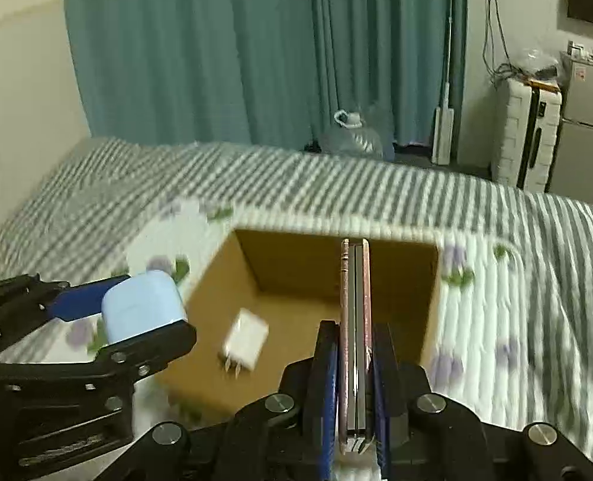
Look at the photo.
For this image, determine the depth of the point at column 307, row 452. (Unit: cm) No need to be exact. 7 cm
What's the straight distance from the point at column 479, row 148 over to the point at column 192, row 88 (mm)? 1630 mm
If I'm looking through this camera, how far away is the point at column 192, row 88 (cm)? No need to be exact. 134 cm
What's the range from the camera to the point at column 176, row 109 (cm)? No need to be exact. 131 cm
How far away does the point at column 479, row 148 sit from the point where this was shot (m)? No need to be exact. 1.94 m
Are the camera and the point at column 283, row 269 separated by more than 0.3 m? Yes
